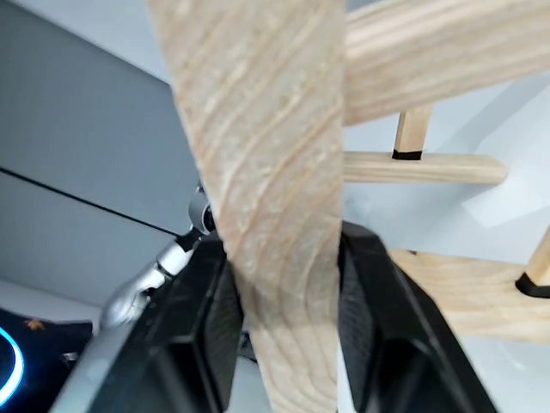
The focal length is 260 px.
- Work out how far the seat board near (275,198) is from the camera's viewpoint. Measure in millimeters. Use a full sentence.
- In this image, the depth of the seat board near (275,198) is roughly 65 mm.
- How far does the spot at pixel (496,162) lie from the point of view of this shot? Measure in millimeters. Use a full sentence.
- The spot at pixel (496,162) is at a depth of 267 mm.
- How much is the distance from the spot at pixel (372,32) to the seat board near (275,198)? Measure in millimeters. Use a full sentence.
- The Euclidean distance from the spot at pixel (372,32) to the seat board near (275,198) measures 59 mm.
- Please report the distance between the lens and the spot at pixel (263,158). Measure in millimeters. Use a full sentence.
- The spot at pixel (263,158) is at a depth of 63 mm.
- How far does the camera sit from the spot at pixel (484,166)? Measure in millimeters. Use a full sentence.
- The spot at pixel (484,166) is at a depth of 258 mm.
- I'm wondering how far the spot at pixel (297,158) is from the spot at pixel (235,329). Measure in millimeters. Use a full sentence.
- The spot at pixel (297,158) lies at a distance from the spot at pixel (235,329) of about 49 mm.
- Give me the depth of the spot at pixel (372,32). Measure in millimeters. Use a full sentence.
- In this image, the depth of the spot at pixel (372,32) is roughly 77 mm.
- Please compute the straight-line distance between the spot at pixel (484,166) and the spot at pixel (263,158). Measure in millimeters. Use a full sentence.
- The direct distance between the spot at pixel (484,166) and the spot at pixel (263,158) works out to 288 mm.
